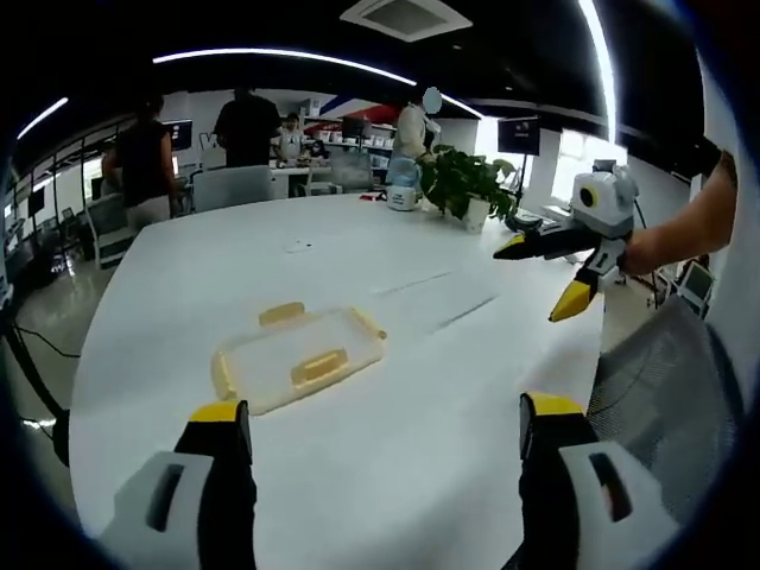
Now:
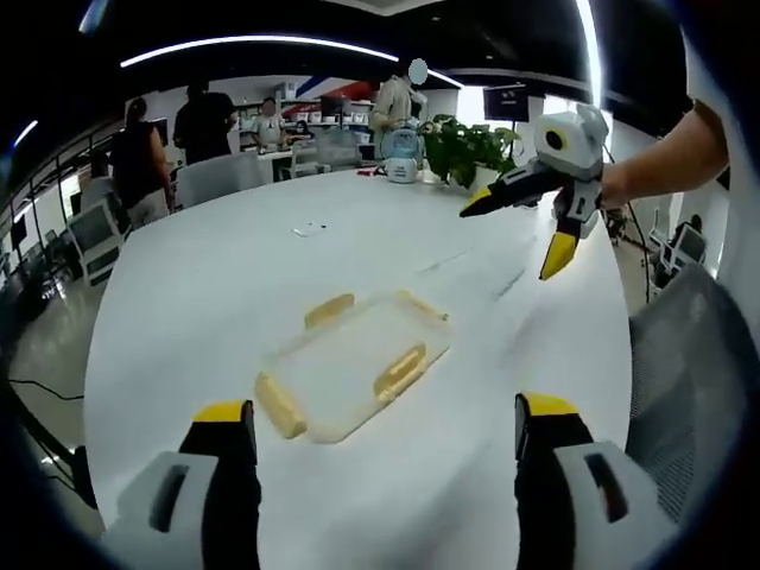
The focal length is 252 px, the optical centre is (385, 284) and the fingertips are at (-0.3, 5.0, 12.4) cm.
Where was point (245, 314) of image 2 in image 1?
[220, 309]
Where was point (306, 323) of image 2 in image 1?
[261, 321]
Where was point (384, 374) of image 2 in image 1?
[299, 367]
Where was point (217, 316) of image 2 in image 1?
[198, 308]
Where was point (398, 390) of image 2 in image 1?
[316, 384]
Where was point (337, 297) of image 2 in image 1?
[288, 304]
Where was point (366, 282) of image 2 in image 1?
[324, 296]
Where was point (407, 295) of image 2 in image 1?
[353, 311]
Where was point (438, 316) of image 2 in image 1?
[375, 332]
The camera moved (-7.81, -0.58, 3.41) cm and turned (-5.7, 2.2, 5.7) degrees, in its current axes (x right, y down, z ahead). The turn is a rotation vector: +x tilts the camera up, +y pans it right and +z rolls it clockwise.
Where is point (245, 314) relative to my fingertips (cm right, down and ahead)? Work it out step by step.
In image 1: (220, 309)
Lens distortion: too large to triangulate
Depth ≈ 27.3 cm
Right of the camera ≈ -17.1 cm
Down from the camera ≈ 3.6 cm
Offset = (right, down, depth) − fingertips = (-17.1, 3.6, 27.3) − (-0.3, 5.0, 12.4) = (-16.8, -1.4, 14.9) cm
Between the fingers? no
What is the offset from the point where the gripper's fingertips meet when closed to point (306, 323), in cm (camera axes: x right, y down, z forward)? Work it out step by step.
In image 1: (261, 321)
Lens distortion: too large to triangulate
Depth ≈ 23.1 cm
Right of the camera ≈ -7.5 cm
Down from the camera ≈ 3.7 cm
Offset = (right, down, depth) − fingertips = (-7.5, 3.7, 23.1) − (-0.3, 5.0, 12.4) = (-7.2, -1.3, 10.7) cm
Between the fingers? no
